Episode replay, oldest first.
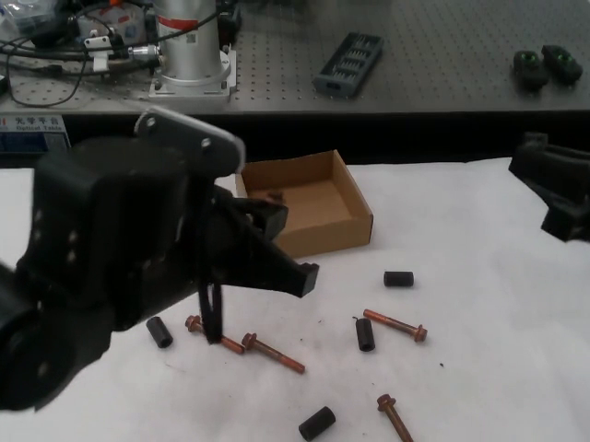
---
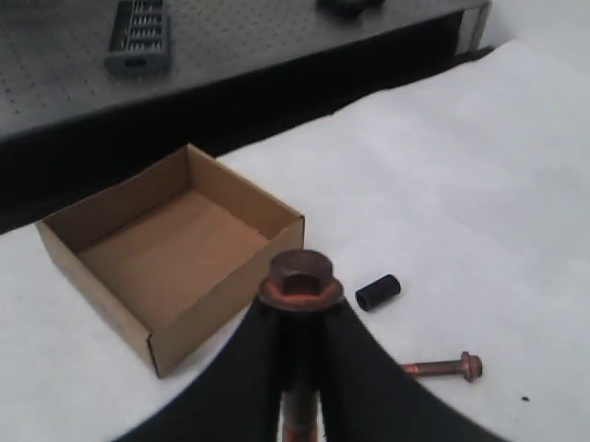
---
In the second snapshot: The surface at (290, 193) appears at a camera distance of 0.462m.
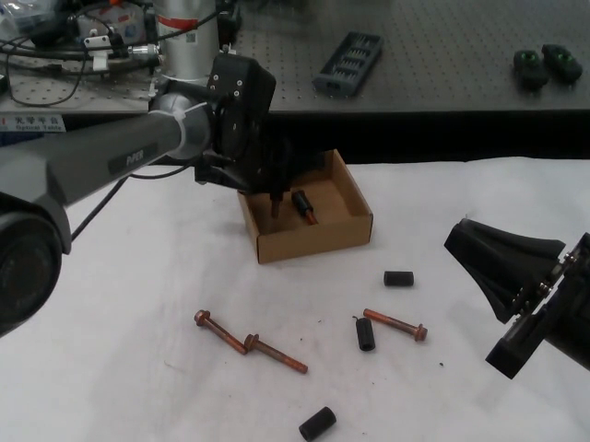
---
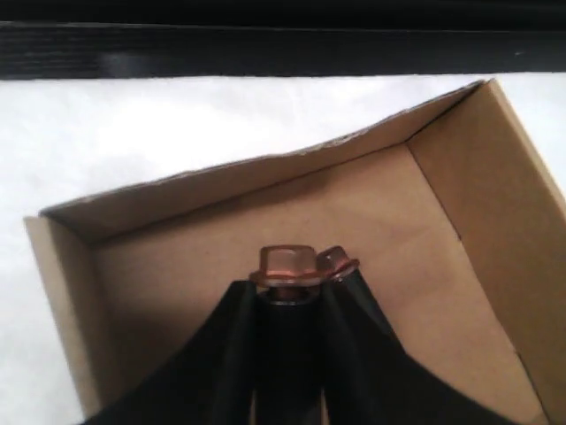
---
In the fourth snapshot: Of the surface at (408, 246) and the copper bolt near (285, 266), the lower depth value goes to the copper bolt near (285, 266).
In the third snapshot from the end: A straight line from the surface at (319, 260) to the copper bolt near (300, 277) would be 0.008m long.
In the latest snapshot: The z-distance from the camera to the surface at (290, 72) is 0.206m.
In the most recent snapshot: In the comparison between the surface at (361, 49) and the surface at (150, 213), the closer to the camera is the surface at (150, 213).
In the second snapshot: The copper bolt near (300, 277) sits 0.105m from the camera.
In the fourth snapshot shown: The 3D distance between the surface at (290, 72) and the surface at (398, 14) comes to 0.073m.
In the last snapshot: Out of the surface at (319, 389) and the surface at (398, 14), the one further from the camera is the surface at (398, 14).
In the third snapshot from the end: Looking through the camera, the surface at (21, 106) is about 0.455m away.
